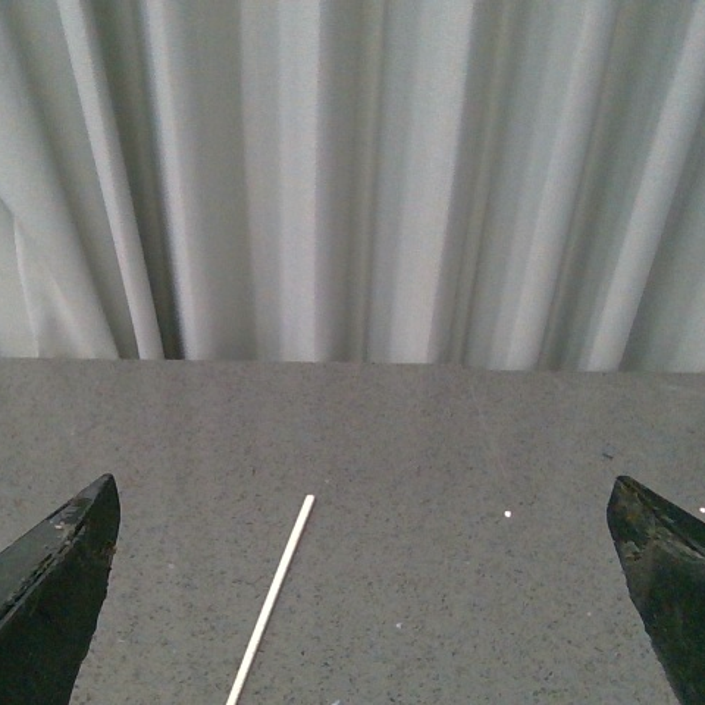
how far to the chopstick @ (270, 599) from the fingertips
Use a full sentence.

From the fingertips, the distance to the chopstick @ (270, 599) comes to 34.1 centimetres.

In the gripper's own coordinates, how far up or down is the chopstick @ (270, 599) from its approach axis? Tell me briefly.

Move 28.0 centimetres down.

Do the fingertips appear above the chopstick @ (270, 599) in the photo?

Yes.

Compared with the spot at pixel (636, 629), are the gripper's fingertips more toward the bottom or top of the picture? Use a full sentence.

The gripper's fingertips are closer to the top edge than the spot at pixel (636, 629).

